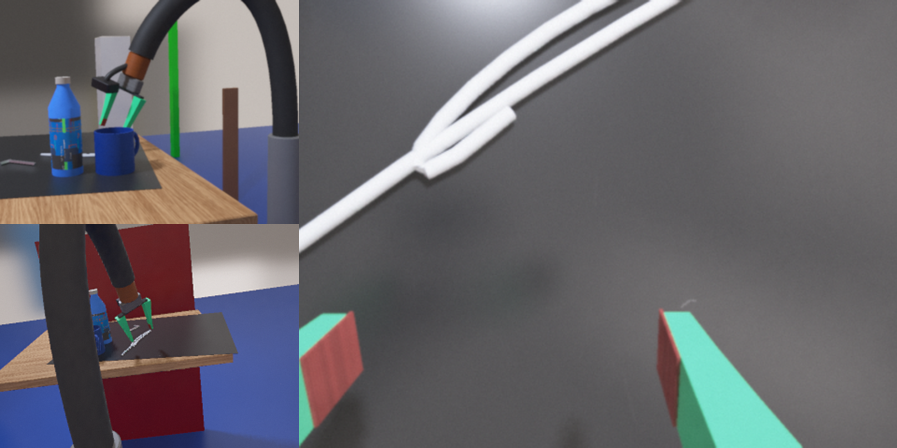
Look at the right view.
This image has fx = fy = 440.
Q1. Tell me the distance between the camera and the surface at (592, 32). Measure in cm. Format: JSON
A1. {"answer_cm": 16.6}

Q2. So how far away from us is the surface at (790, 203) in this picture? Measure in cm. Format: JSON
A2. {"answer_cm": 19.7}

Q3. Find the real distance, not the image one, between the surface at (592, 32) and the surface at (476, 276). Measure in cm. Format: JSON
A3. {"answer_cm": 10.0}

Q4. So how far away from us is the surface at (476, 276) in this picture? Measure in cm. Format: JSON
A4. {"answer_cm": 15.4}

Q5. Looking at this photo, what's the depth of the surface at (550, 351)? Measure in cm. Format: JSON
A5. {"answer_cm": 16.3}

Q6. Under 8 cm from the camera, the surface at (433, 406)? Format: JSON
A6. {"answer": false}

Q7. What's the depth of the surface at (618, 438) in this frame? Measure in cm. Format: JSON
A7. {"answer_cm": 17.2}

